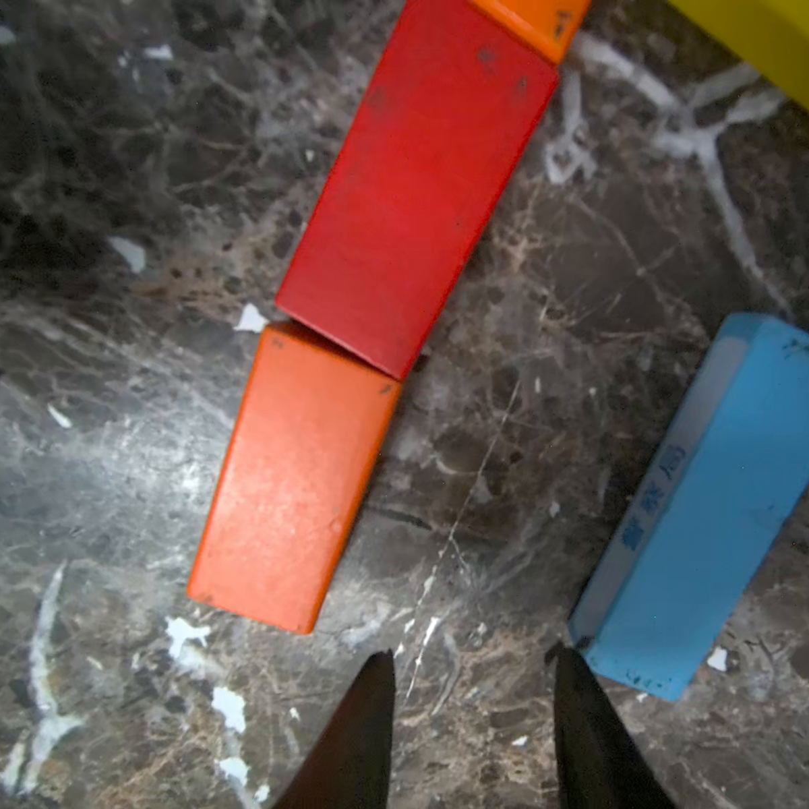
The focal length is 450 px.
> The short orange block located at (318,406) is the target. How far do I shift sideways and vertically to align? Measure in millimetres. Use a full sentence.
The end effector points straight at the short orange block located at (318,406) after shifting 31 mm to the left and 48 mm up.
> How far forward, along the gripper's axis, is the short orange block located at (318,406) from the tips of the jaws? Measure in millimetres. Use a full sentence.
The forward distance from the fingertips along the gripper's pointing direction to the short orange block located at (318,406) is 21 mm.
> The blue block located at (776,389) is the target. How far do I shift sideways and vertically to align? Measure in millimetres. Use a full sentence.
The horizontal and vertical correction to target the blue block located at (776,389) is 65 mm to the right and 49 mm up.
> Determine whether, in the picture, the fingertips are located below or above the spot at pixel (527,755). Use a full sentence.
The fingertips appear above the spot at pixel (527,755) in the picture.
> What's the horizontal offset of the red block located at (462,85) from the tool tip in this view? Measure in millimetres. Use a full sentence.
The sideways correction needed to align the end effector with the red block located at (462,85) is 2 mm to the left.
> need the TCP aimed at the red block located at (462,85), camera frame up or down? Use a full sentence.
For the fingers to point right at the red block located at (462,85), the wrist-cam view says move up.
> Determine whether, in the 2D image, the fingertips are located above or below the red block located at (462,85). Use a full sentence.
The fingertips appear below the red block located at (462,85) in the 2D image.
